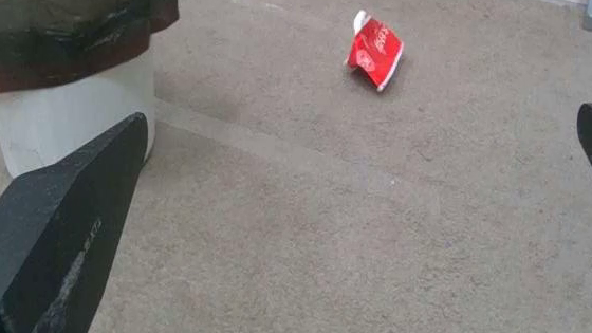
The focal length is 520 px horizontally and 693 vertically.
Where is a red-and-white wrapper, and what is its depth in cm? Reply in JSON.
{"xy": [375, 53], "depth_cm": 94.2}
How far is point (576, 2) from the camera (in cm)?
135.5
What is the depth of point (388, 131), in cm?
82.4
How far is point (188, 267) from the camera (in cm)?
57.6
